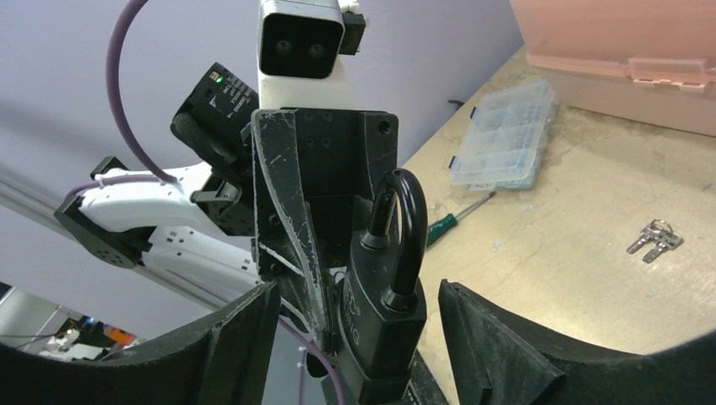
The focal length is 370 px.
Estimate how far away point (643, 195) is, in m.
0.424
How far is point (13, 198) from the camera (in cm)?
62.2
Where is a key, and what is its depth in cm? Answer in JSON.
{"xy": [669, 240], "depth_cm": 37.6}
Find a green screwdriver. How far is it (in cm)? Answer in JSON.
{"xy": [446, 224], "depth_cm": 59.2}
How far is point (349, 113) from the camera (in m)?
0.213
